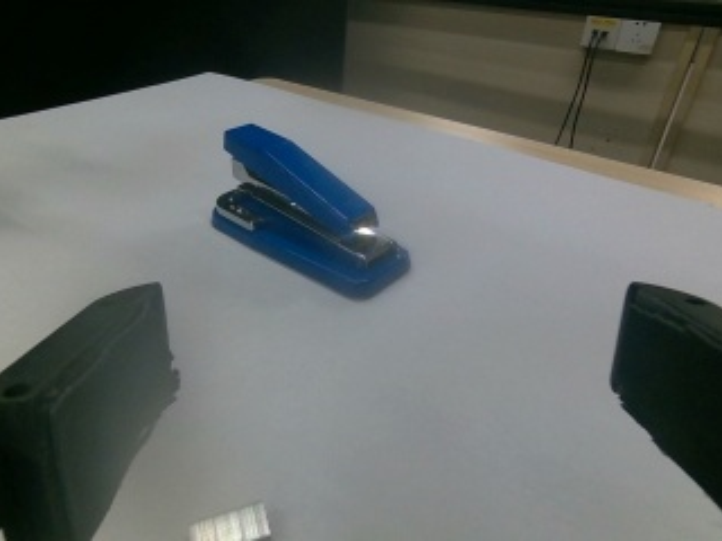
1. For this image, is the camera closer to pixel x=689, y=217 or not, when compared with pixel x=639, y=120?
Yes
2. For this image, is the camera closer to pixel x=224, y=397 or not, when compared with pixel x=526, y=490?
No
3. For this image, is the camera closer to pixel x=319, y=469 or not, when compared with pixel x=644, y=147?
Yes
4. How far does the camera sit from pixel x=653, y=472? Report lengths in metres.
0.180 metres
